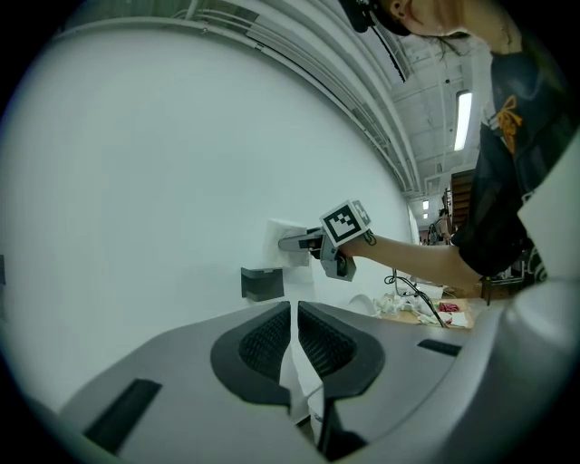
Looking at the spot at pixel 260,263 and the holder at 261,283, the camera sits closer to the holder at 261,283.
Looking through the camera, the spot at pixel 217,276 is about 36.2cm away.
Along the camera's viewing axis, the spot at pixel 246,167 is 45.7cm out.
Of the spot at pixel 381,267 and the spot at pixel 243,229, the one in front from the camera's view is the spot at pixel 243,229.
